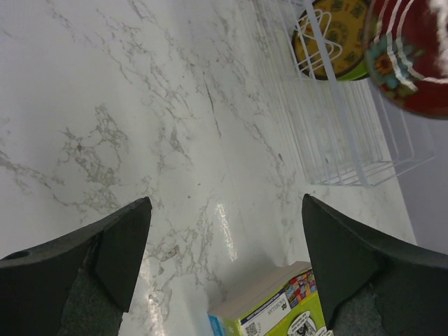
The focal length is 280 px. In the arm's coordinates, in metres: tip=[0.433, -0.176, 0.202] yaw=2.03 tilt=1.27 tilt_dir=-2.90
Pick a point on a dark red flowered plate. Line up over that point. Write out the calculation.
Dark red flowered plate: pixel (403, 49)
Where the gripper would land: (129, 231)
Error right in the picture ≈ 0.160 m
Error up in the picture ≈ 0.147 m
Picture right, in the arm's axes = (cos(yaw), sin(yaw)) = (cos(2.03), sin(2.03)) = (-0.443, 0.896)
Picture up, in the arm's axes = (-sin(yaw), cos(yaw)) = (-0.896, -0.443)
Move = error right × picture right + error up × picture up = 0.160 × (-0.443, 0.896) + 0.147 × (-0.896, -0.443) = (-0.203, 0.078) m
Target = tip + move = (0.433, -0.176) + (-0.203, 0.078) = (0.230, -0.098) m
Distance to move = √((-0.203)² + 0.078²) = 0.217 m
Lined up already (within 0.02 m)? 0.217 ≥ 0.02, so no
